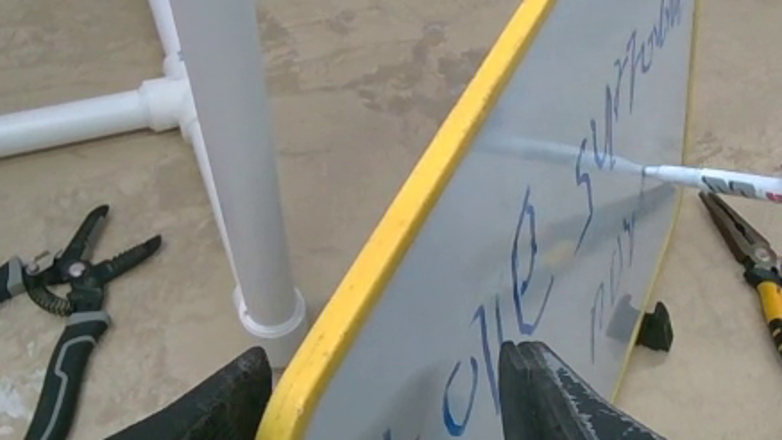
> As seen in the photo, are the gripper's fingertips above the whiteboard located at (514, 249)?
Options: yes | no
no
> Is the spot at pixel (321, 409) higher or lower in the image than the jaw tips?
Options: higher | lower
lower
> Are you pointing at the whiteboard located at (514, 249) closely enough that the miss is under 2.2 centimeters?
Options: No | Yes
No
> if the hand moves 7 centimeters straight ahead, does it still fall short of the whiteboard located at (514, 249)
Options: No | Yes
No
